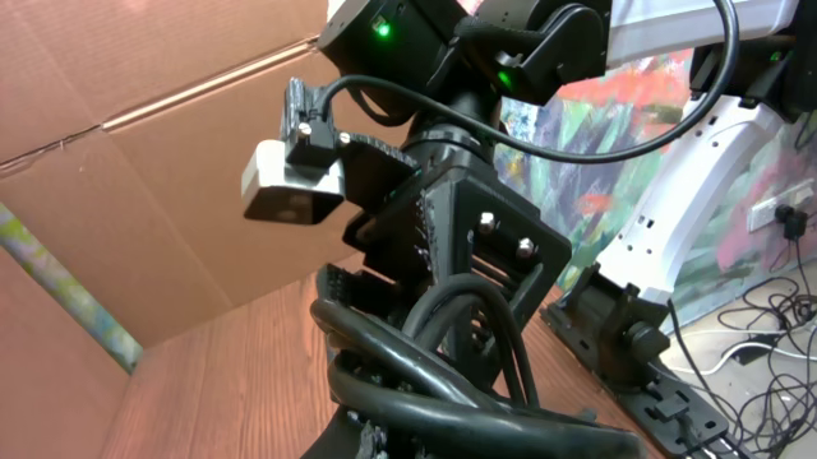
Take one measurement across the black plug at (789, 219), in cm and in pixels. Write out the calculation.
Physical size ≈ 10.5 cm
Edge pixels: (785, 238), (793, 208)
Size in pixels = sqrt((793 - 785)^2 + (238 - 208)^2) = 31 px
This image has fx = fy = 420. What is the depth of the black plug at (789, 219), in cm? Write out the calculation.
Depth = focal length * physical size / size in pixels = 420 * 10.5 / 31 = 142.3 cm
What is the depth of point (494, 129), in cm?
24.3
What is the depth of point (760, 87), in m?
0.341
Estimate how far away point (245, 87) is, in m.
0.741
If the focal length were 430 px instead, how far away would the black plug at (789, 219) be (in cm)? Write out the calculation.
Depth = focal length * physical size / size in pixels = 430 * 10.5 / 31 = 145.6 cm
